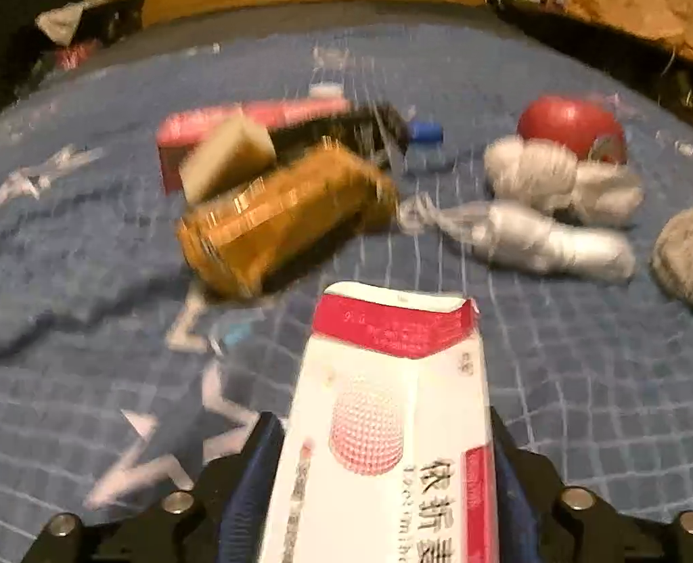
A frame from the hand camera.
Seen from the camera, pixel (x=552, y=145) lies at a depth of 21.2 centimetres.
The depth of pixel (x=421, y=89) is 42.1 centimetres.
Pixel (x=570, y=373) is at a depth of 13.3 centimetres.
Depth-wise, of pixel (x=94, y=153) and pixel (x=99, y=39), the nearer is pixel (x=94, y=153).
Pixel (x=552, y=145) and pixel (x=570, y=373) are 14.4 centimetres apart.
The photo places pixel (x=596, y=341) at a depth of 14.5 centimetres.
